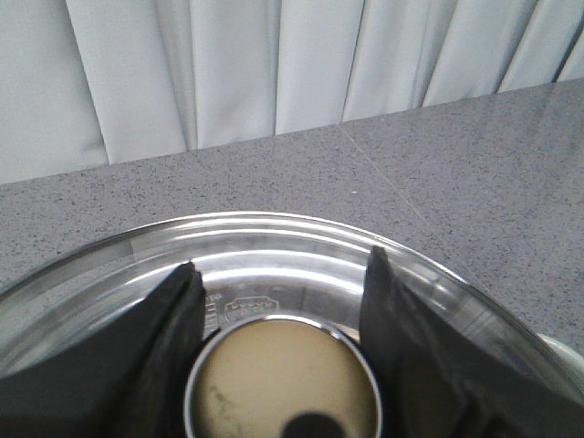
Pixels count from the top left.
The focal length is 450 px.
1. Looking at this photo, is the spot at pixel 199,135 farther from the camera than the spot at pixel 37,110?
yes
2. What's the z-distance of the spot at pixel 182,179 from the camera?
~46.5 centimeters
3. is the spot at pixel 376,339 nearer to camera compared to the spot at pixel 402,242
yes
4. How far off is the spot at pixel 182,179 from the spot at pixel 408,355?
~40.2 centimeters
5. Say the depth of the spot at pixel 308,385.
~9.4 centimeters
